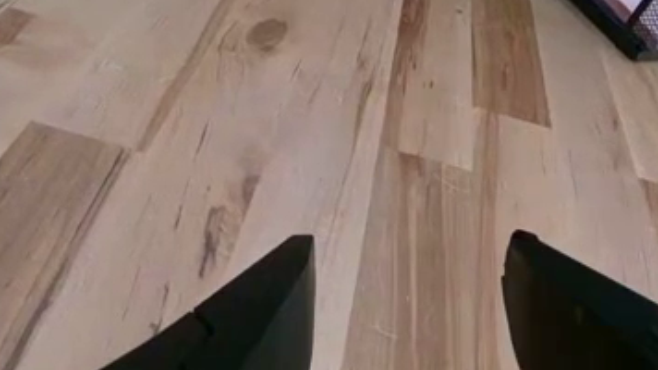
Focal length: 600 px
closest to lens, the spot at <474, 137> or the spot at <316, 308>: the spot at <316, 308>
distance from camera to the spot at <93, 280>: 7.6 inches
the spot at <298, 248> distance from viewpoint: 3.9 inches
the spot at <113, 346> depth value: 7.1 inches
